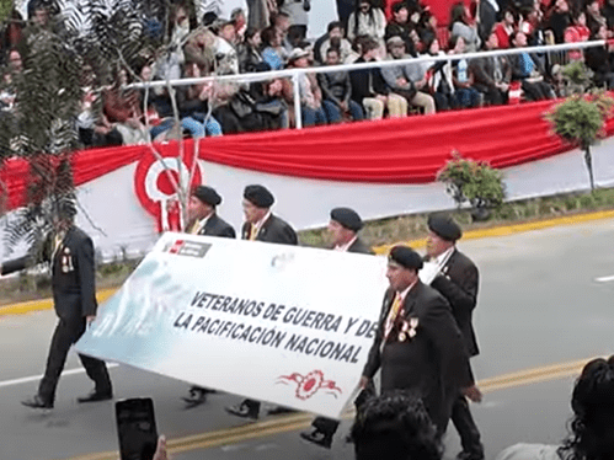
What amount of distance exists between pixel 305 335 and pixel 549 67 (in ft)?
40.8

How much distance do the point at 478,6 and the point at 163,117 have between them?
7577 mm

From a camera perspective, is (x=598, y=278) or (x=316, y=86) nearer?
(x=598, y=278)

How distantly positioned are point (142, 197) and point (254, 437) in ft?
23.3

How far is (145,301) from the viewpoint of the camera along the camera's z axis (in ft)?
37.9

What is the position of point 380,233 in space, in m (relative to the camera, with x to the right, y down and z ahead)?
(0.91, 0.04, 19.32)

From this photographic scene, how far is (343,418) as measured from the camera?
11.2 metres

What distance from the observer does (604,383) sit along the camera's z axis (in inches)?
173

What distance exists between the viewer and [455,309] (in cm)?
1018

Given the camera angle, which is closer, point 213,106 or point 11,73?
point 11,73

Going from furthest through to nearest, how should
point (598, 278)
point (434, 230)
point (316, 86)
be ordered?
point (316, 86) > point (598, 278) > point (434, 230)

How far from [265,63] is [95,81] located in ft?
46.2

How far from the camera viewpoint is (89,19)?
16.8ft

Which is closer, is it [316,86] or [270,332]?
[270,332]

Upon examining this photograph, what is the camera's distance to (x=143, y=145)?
17.4m

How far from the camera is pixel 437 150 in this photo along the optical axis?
65.1 ft

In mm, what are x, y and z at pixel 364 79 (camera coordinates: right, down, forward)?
(739, -1926, 20072)

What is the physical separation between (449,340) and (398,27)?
476 inches

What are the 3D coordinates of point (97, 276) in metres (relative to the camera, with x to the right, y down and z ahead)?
(-2.30, 0.51, 17.27)

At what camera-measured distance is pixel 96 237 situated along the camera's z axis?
17.3m

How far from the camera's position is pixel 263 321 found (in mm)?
10568

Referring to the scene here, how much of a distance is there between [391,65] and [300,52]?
124 cm

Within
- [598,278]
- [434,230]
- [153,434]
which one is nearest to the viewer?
[153,434]
